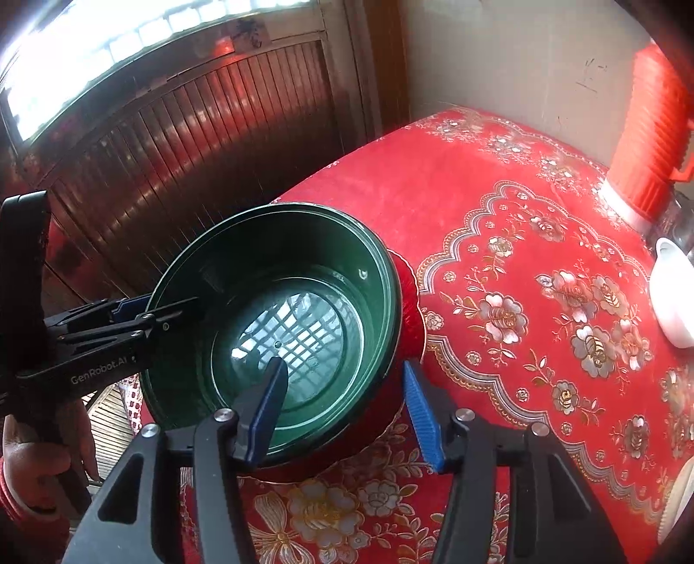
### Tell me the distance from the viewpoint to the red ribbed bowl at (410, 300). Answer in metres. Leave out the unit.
0.158

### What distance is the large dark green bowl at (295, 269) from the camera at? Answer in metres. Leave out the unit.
0.216

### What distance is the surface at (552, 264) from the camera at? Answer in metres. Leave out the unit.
0.210

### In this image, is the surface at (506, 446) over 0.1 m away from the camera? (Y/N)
N

